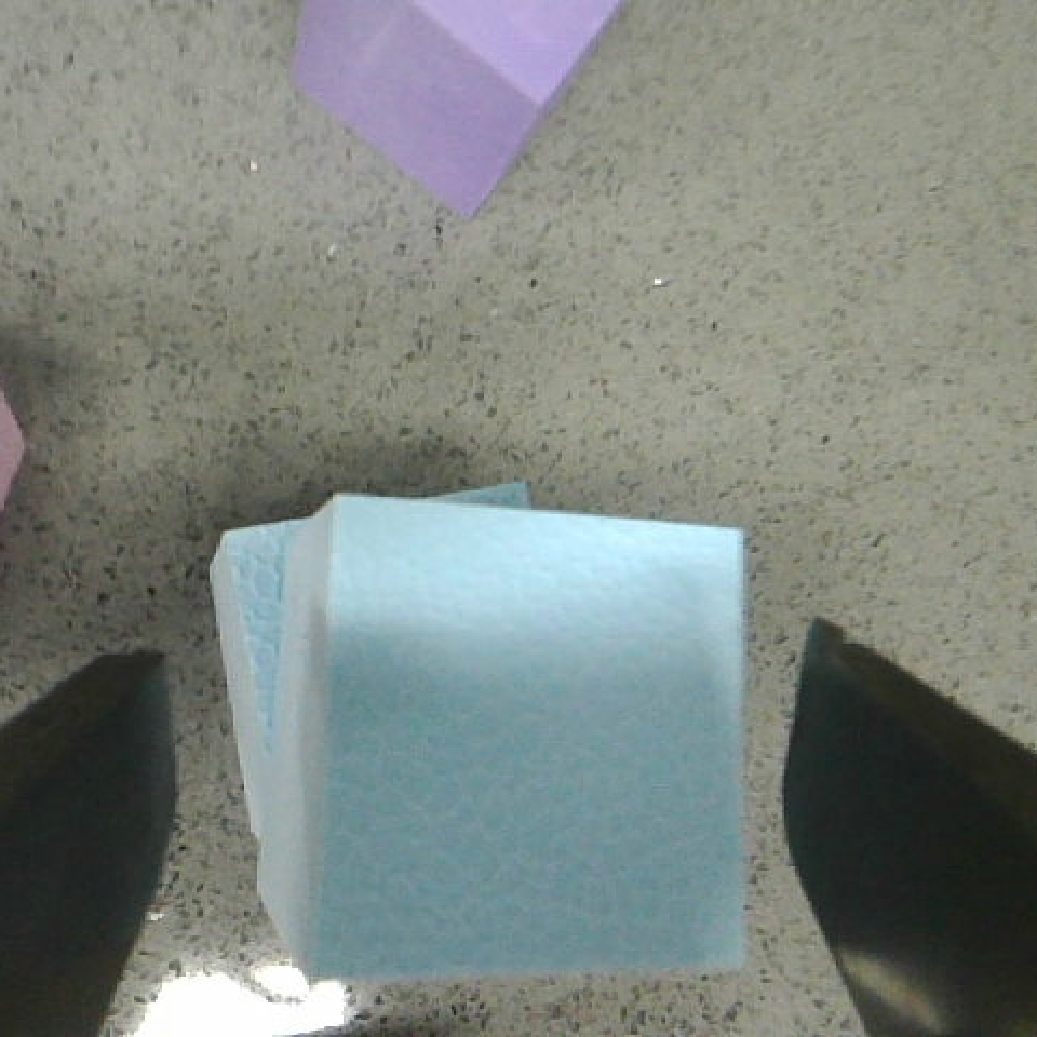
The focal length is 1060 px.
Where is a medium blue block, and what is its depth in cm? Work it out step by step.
Position in the image: (495, 768)
Opposite edges: (479, 508), (479, 973)
Apparent size = 973 - 508 = 465 px
True size ≈ 5.8 cm
Distance = focal length * true size / apparent size = 1060 * 5.8 / 465 = 13.2 cm
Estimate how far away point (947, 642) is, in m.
0.306
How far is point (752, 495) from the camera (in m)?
0.297
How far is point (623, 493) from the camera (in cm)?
28.5
